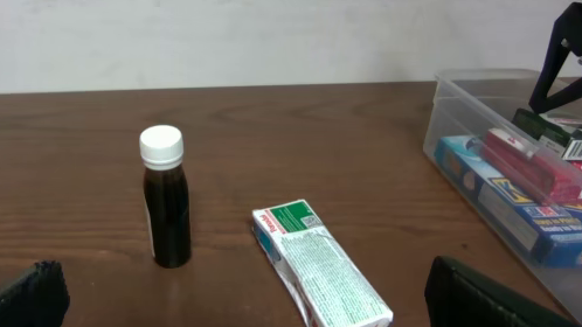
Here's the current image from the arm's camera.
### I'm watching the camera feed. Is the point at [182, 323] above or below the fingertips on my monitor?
below

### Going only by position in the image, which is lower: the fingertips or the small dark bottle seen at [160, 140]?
the fingertips

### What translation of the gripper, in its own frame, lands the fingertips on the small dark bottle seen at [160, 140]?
left: 0.052 m / down: 0.040 m / forward: 0.162 m

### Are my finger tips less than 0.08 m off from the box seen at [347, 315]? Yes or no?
no

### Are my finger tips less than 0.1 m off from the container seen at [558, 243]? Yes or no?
no

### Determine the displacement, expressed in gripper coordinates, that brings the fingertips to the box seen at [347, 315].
right: 0.071 m / down: 0.133 m / forward: 0.097 m

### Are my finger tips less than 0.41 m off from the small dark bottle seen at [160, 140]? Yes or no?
yes

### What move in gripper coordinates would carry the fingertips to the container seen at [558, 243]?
right: 0.237 m / down: 0.116 m / forward: 0.146 m

